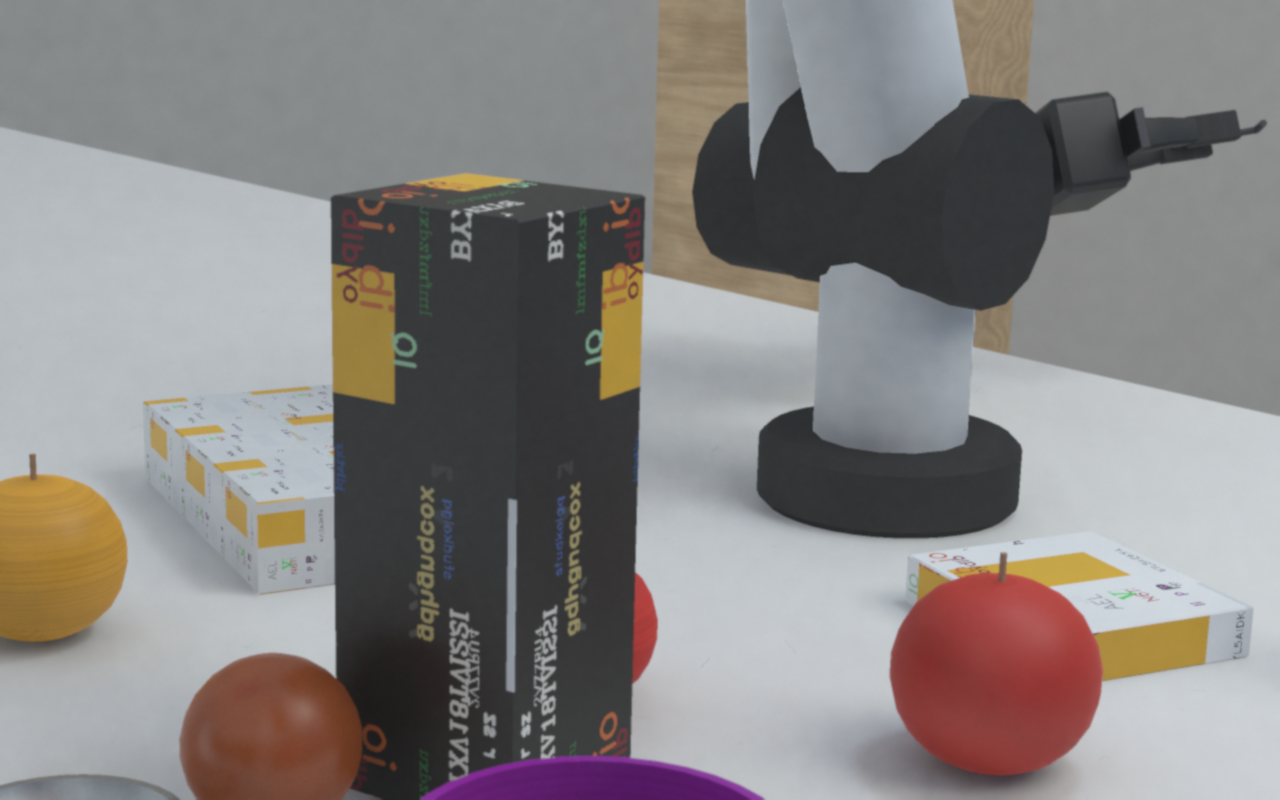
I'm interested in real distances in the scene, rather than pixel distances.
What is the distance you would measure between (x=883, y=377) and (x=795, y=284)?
1.535m

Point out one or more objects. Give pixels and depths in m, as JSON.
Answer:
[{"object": "box", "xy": [485, 472], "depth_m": 0.629}]

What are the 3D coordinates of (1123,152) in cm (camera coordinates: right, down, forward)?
(27.7, -14.2, 118.9)

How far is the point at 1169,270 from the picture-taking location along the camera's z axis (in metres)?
3.288

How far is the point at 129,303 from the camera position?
144.5 centimetres

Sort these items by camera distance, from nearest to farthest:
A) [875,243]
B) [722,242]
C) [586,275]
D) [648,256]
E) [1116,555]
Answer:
[586,275], [1116,555], [875,243], [722,242], [648,256]

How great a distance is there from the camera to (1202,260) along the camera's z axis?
128.52 inches

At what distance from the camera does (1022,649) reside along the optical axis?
2.230 feet

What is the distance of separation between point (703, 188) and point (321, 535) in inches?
15.72

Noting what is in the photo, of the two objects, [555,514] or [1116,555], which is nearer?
[555,514]

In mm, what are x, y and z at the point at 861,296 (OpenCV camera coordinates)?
(104, -48, 970)

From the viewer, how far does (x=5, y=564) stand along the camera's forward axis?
2.552 ft

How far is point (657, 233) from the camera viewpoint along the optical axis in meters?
2.670

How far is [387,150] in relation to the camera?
379.0cm

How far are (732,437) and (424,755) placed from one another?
49.5 cm

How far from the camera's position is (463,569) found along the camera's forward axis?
641mm

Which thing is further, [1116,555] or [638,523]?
[638,523]

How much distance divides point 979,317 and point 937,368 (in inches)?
56.44
